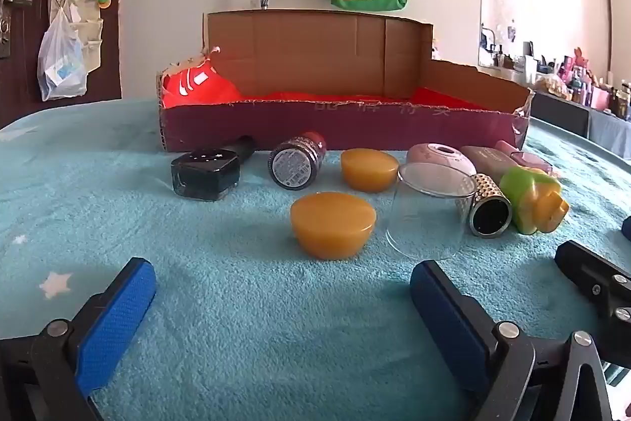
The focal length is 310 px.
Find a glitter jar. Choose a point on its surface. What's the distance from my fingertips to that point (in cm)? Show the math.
Where the fingertips would meet: at (280, 254), depth ≈ 13.1 cm
Glitter jar: at (296, 160), depth ≈ 18.2 cm
Forward = object depth − fingertip depth = 18.2 − 13.1 = 5.1 cm
Right of the fingertips ≈ 0.9 cm
Down from the fingertips ≈ -4.3 cm
Total distance = √(forward² + right² + down²) = √(5.1² + 0.9² + (-4.3)²) = 6.7 cm
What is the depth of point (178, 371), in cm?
7.2
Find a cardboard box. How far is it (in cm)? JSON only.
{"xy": [332, 54], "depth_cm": 45.7}
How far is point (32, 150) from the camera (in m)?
0.252
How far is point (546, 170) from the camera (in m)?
0.181
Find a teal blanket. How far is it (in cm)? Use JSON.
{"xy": [274, 371], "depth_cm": 7.5}
